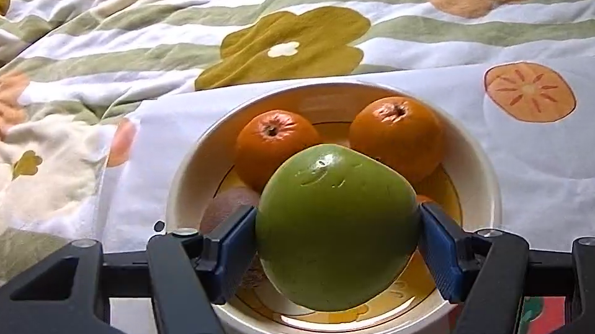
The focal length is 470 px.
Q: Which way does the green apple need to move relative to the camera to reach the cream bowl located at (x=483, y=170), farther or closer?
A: farther
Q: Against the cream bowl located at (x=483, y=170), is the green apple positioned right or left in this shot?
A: left
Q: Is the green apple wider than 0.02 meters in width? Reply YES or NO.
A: YES
